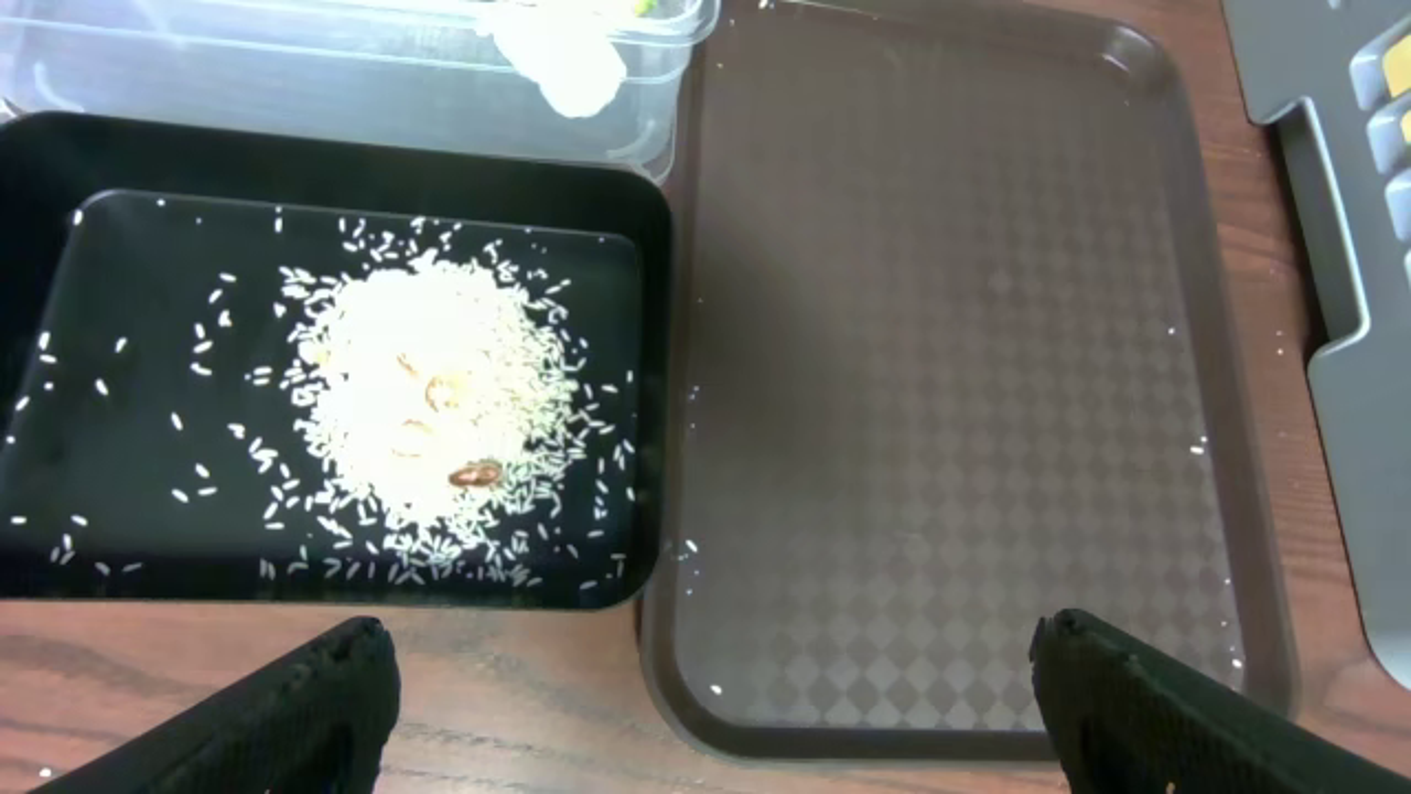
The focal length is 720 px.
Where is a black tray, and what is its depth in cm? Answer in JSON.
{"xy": [208, 201], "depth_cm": 32.1}
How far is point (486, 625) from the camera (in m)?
0.292
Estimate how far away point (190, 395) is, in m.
0.296
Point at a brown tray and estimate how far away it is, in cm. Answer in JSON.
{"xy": [966, 464], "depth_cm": 34.2}
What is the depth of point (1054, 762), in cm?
30.5
